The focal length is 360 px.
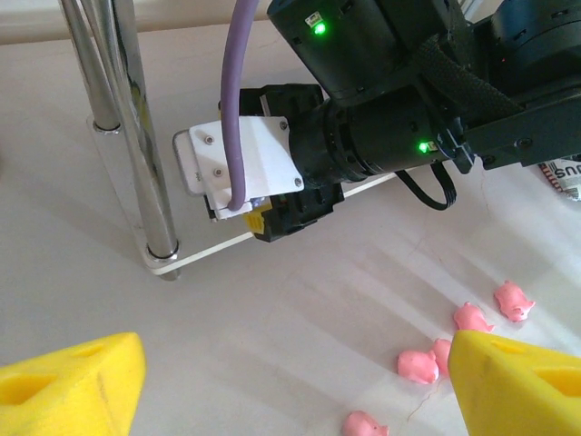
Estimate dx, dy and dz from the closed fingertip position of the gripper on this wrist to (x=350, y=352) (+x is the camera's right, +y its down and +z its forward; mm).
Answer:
(63, 111, 290)

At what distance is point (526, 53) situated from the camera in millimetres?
152

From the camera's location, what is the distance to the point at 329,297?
1.344 ft

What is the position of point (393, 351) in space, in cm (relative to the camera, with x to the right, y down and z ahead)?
(11.4, 14.8, 39.5)

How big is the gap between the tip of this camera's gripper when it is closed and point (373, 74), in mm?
134

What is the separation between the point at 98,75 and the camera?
12.52 inches

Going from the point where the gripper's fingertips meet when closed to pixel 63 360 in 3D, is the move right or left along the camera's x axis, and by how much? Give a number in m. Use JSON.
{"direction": "left", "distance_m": 0.050}

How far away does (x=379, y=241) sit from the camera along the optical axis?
0.461 m

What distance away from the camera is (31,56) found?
0.484m

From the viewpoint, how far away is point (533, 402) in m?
0.063

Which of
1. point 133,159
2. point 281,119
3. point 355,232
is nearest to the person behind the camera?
point 133,159

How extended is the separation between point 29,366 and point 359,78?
165mm

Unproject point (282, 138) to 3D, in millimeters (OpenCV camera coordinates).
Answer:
(-6, -54, 245)

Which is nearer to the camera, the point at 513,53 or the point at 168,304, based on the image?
the point at 513,53

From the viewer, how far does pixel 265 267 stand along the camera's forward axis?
16.17 inches

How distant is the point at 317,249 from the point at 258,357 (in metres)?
0.143

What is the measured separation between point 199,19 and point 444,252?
53.3 cm

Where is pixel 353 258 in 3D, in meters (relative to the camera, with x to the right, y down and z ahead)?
(0.077, 0.051, 0.441)

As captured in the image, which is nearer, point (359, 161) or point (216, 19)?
point (359, 161)

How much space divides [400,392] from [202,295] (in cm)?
23.3

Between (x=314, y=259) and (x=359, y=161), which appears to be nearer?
(x=359, y=161)

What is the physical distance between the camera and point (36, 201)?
1.279ft

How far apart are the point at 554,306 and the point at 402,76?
461 mm

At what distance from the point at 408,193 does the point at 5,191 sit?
0.498 metres

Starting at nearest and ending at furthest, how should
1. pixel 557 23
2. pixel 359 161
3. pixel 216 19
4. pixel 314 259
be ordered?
pixel 557 23
pixel 359 161
pixel 314 259
pixel 216 19

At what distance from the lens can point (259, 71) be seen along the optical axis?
0.568 meters

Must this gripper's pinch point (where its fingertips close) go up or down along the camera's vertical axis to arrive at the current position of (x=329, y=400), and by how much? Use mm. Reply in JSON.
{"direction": "down", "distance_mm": 148}
